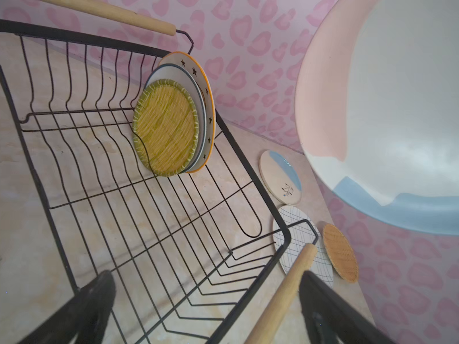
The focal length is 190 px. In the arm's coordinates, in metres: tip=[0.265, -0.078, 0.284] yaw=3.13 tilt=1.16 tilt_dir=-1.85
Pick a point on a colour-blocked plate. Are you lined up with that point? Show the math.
Colour-blocked plate: at (399, 118)
Spot straight below the gripper: (105, 309)
Error right in the picture ≈ 0.179 m
Error up in the picture ≈ 0.137 m
Picture right, in the arm's axes = (cos(yaw), sin(yaw)) = (cos(3.13), sin(3.13)) = (-1.000, 0.012)
Picture up, in the arm's axes = (-sin(yaw), cos(yaw)) = (-0.012, -1.000)
Move = error right * picture right + error up * picture up = 0.179 * (-1.000, 0.012) + 0.137 * (-0.012, -1.000) = (-0.181, -0.135) m
Goal = tip + move = (0.265, -0.078) + (-0.181, -0.135) = (0.084, -0.213) m
Length of the move = sqrt((-0.181)^2 + (-0.135)^2) = 0.226 m
Lined up (within 0.02 m)? 0.226 >= 0.02, so no
